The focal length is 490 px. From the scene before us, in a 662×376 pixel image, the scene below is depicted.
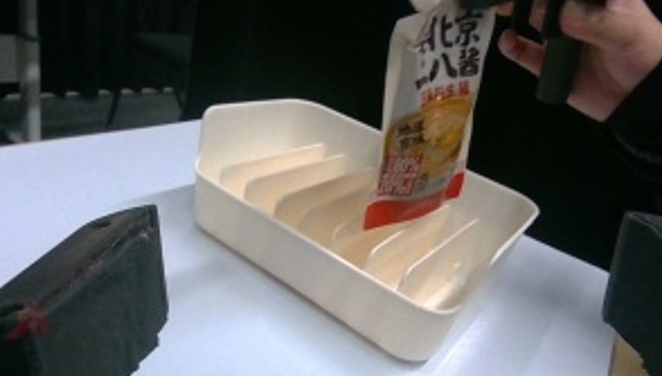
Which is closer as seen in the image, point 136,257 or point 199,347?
point 136,257

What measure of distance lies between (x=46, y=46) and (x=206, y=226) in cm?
207.5

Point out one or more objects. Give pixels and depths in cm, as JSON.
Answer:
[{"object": "white spouted sauce pouch", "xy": [431, 113], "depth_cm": 28.4}, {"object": "cream slotted tray", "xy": [314, 271], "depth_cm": 31.9}]

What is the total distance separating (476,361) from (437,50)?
0.205 meters

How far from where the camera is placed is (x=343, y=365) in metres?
0.291

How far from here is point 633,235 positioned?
77mm

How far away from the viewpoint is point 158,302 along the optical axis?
0.085m

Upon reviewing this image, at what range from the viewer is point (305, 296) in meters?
0.336

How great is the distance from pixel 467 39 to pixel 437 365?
0.667ft

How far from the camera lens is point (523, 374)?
323mm

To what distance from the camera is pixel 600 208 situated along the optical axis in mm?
856

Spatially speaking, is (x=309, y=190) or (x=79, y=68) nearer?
(x=309, y=190)

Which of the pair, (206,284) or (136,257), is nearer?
(136,257)

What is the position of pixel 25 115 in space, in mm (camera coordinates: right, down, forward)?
(-1000, -235, 1627)

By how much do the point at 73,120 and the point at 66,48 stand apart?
0.330 meters

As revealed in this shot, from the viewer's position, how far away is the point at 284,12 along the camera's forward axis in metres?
1.351

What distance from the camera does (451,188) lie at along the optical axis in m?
0.330

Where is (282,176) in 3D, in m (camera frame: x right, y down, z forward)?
(-0.036, -0.008, 0.370)
